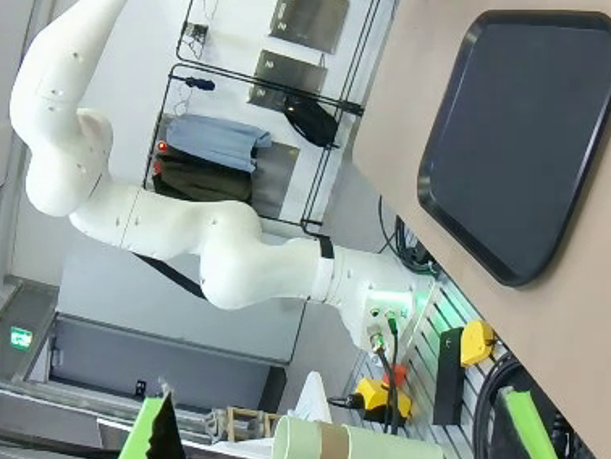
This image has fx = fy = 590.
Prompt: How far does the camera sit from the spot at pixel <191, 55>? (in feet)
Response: 13.3

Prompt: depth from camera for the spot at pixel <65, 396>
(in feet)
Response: 12.8

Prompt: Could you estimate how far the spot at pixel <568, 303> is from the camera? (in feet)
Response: 1.4

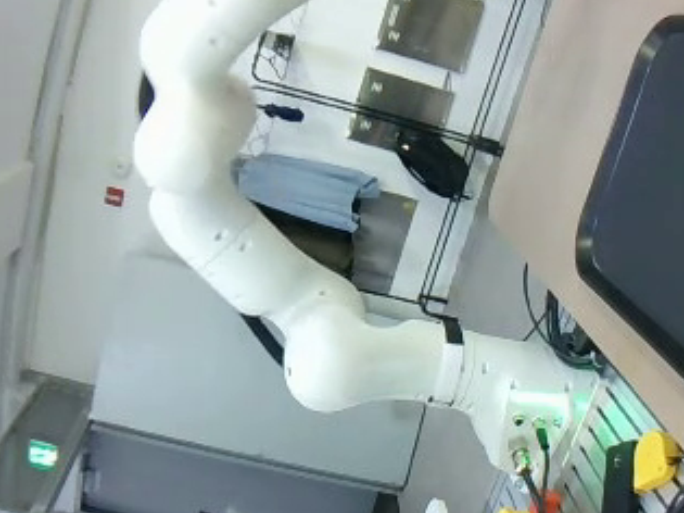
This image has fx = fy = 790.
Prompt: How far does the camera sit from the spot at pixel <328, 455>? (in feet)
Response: 15.6

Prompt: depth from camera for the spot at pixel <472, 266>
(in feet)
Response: 14.4

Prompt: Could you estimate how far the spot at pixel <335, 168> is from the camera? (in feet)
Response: 13.9

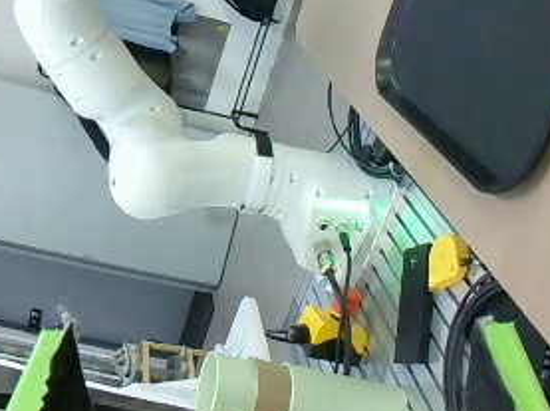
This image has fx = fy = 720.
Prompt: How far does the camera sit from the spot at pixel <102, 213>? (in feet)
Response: 15.2

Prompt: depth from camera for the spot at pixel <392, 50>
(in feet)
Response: 2.5

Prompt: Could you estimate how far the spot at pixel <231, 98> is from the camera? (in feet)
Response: 14.8

